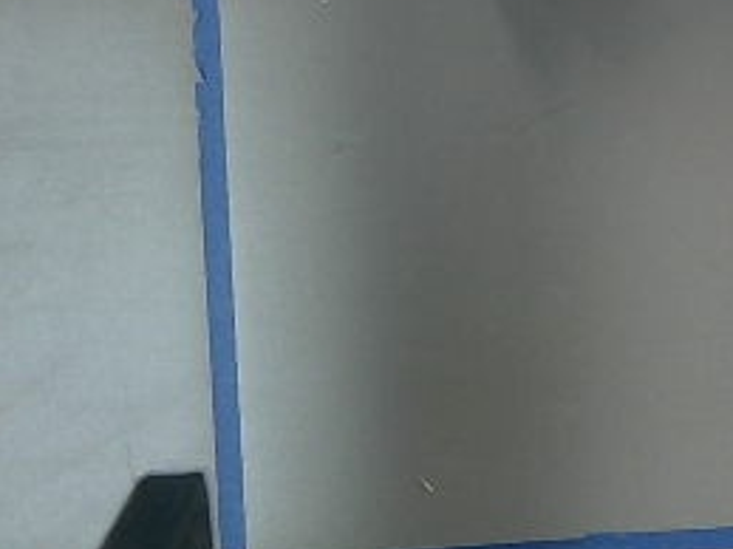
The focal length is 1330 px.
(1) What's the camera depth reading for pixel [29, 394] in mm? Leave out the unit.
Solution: 519
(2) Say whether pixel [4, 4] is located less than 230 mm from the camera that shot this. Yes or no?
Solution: No.
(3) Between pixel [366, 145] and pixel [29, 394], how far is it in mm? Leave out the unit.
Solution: 157
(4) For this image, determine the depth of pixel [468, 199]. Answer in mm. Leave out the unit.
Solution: 503
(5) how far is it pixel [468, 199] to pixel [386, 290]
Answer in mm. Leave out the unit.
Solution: 47
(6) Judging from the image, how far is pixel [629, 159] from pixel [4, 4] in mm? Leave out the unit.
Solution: 237
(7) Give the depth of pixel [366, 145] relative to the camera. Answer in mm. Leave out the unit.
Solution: 499
